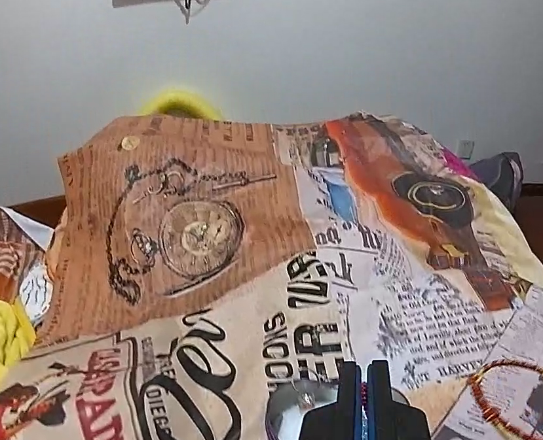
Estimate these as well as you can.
Seen from the camera, point (x=223, y=101) lies further off than point (x=189, y=376) by about 1.10m.
Measured from the camera, point (x=92, y=97) is 1.31m away.
The photo places point (x=340, y=17) at a depth of 1.31m.
In the real scene, point (x=223, y=26) and point (x=189, y=376) are separated by 1.25m, point to point.
Relative to the camera, point (x=426, y=111) sits at a depth of 1.55m.
Measured from the camera, point (x=507, y=67) is 1.46m away.
Point (x=223, y=26) sits 1.28m from the camera.
